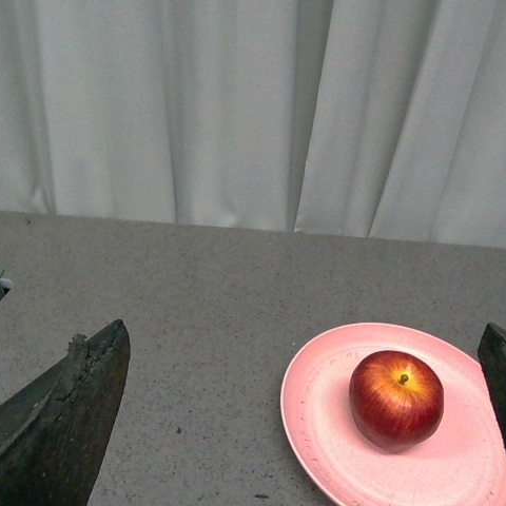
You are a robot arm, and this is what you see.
Q1. If the gripper's shell got scuffed by the apple, which side, right or left in the camera's view, would the scuff least likely be on? Return JSON.
A1. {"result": "left"}

Q2. Suppose a camera move to centre the apple is too large. Which side of centre will the apple end up on, right or left? Return JSON.
A2. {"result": "left"}

Q3. In standard image coordinates, is the x value of the plate at pixel 460,468 less than half the image width? Return JSON.
A3. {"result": "no"}

